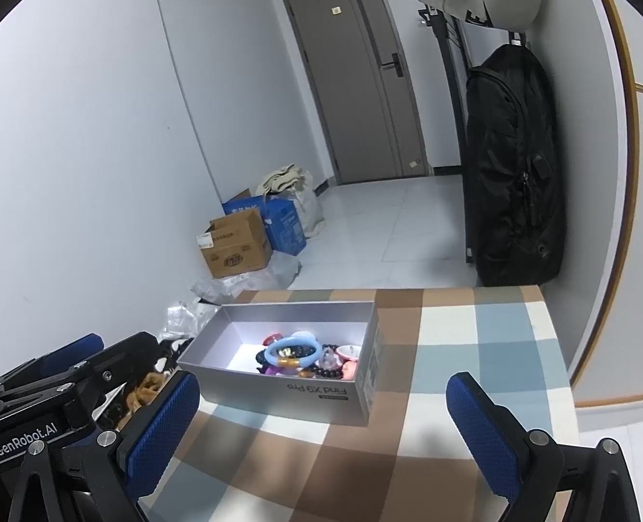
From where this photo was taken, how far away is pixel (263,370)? The camera is 28.4 cm from pixel (263,370).
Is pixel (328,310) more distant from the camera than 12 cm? Yes.
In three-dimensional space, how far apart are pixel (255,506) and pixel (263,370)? It's about 14.2 cm.
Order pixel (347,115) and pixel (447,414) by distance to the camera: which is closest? The nearer one is pixel (447,414).
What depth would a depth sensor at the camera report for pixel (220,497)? 17.4 cm.
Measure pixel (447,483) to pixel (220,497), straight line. 17.8 cm or so.
